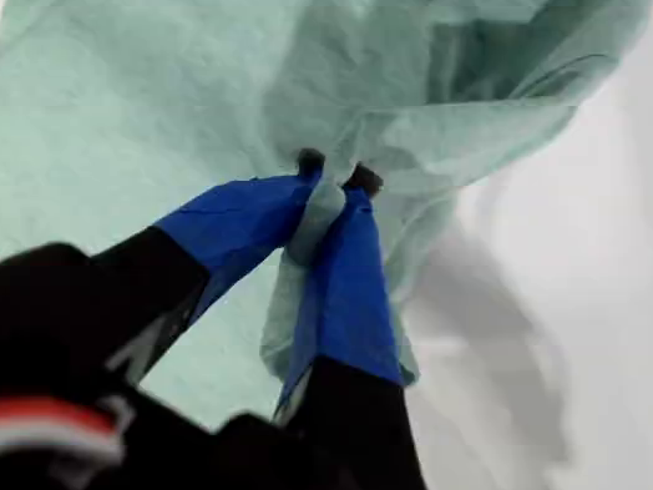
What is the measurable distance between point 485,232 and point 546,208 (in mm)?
21

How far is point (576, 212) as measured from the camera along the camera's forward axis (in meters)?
0.20

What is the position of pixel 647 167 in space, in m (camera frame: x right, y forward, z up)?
(0.099, 0.189, 0.024)

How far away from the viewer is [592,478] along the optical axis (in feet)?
0.77

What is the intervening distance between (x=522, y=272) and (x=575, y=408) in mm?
56

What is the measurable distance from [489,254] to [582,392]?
0.199 ft

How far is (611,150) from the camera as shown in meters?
0.19

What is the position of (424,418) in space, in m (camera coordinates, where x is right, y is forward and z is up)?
(0.040, 0.250, -0.070)

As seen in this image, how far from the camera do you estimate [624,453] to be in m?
0.23

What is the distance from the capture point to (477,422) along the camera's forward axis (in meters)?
0.24

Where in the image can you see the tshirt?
[181, 51]

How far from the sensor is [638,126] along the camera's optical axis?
185 mm

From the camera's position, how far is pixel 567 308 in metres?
0.21

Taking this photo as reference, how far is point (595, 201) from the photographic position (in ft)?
0.65
